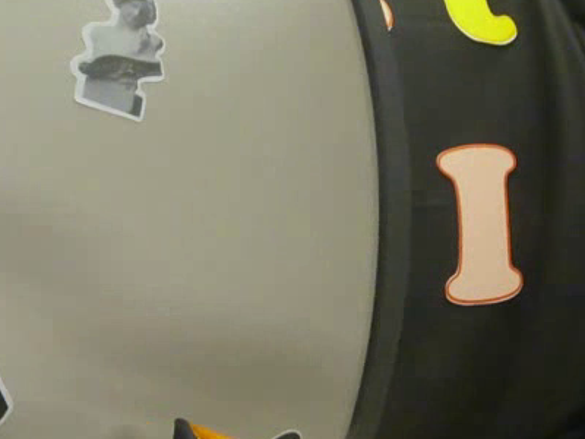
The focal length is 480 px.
Input: Is the point at (259,293) less than 130 mm out from the lens? Answer yes or no.
Output: No.
Input: Depth reading at the point at (228,49)?
Output: 205 mm.
Input: What's the camera depth reading for the point at (225,16)?
Output: 205 mm.
Input: Less than 84 mm between the lens and the point at (95,236)? Answer yes or no.
Output: No.
Input: What distance is the point at (100,158) from the camera at?
Output: 151 mm.
Input: Find the depth of the point at (119,171).
Output: 157 mm.
Input: What's the z-distance of the point at (205,6) from the camera?
Output: 196 mm.
